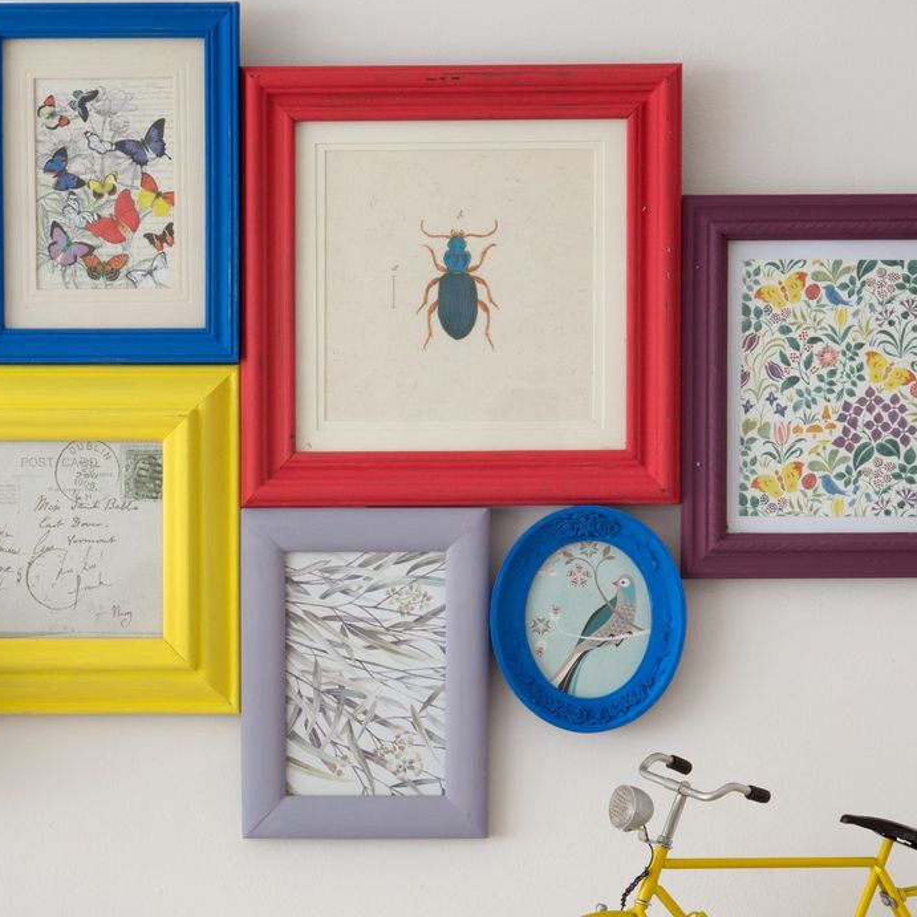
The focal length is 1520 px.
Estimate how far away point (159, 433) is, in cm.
77.2
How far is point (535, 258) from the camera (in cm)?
77.2
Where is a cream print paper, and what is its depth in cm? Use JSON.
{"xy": [494, 283], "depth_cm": 77.3}
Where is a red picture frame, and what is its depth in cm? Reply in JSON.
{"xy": [642, 285], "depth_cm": 77.2}
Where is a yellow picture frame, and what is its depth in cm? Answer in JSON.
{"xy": [44, 416], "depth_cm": 77.0}
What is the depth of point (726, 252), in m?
0.772
